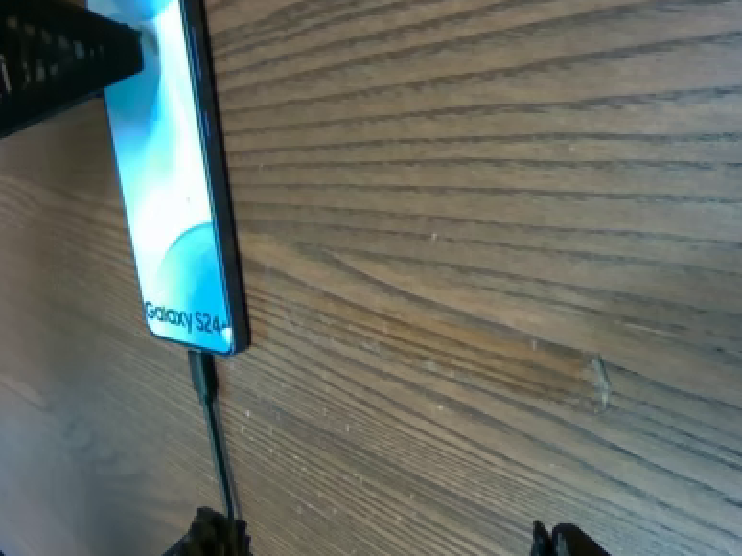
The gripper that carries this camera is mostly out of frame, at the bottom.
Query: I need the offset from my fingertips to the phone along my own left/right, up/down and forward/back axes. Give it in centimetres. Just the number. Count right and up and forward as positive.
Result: -9.7, 4.9, 18.6
